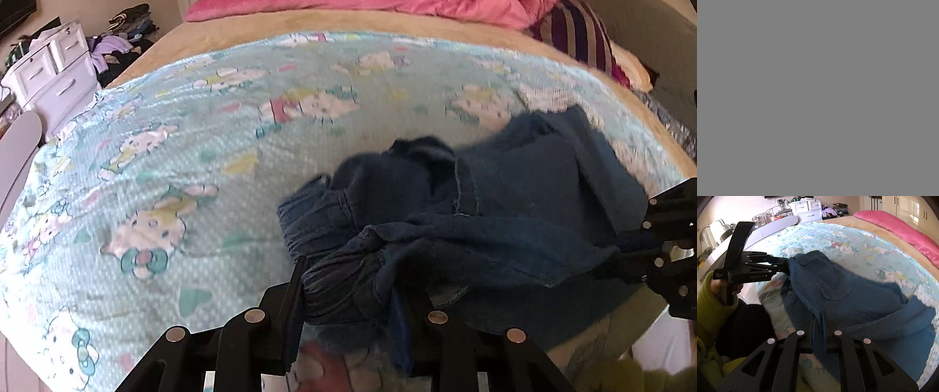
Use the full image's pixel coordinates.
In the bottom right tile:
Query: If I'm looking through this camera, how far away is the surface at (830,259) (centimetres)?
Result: About 29.4 cm.
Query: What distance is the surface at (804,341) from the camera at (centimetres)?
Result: About 7.0 cm.
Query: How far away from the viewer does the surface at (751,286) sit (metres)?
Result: About 1.064 m.
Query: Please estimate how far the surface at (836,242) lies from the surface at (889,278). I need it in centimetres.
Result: About 27.3 cm.
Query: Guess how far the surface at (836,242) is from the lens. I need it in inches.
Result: About 14.5 in.
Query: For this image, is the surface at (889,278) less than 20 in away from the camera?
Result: Yes.
